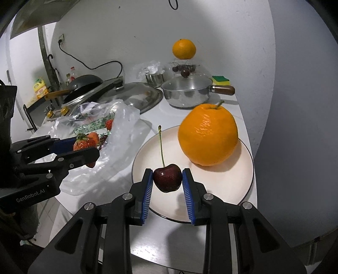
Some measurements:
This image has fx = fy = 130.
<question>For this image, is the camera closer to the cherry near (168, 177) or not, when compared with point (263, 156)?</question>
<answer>Yes</answer>
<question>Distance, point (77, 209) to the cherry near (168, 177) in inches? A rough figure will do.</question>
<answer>8</answer>
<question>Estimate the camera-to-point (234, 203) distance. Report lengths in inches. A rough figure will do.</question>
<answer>5</answer>
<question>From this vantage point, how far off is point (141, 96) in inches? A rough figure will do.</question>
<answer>17</answer>
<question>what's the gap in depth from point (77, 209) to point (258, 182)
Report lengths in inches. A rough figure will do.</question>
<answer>11</answer>
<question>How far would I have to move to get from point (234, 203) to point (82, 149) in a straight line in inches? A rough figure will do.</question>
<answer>7</answer>
